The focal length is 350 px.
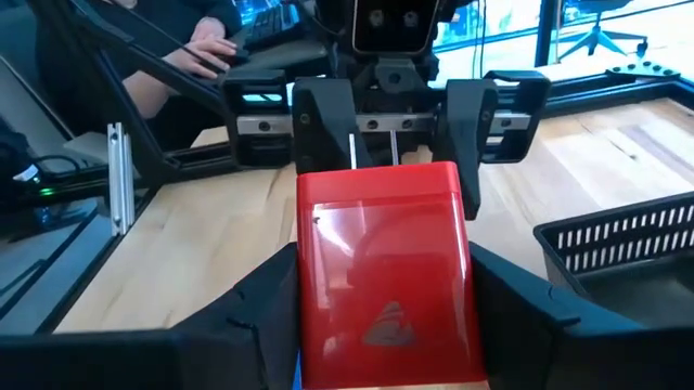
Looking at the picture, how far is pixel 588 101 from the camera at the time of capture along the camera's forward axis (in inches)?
18.43

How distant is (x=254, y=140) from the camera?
207 millimetres

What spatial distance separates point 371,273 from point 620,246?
272 millimetres

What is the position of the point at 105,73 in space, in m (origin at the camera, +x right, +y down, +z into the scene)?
(-0.307, -0.152, 0.429)

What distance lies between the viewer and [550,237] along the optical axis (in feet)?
0.850

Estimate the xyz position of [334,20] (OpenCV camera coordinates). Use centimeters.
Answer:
(-1.3, -11.8, 23.4)

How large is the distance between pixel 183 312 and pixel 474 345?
1.048ft

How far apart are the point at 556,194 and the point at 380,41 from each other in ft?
0.885

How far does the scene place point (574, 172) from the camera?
0.379 m

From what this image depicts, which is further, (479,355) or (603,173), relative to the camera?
(603,173)

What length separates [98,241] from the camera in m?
0.445

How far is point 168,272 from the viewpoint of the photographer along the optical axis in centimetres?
37.8

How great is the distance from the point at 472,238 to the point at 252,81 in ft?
0.810

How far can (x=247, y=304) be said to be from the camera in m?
0.066

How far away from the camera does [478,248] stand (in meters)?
0.099

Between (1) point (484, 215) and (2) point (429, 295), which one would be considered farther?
(1) point (484, 215)

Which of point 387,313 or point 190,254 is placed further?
point 190,254
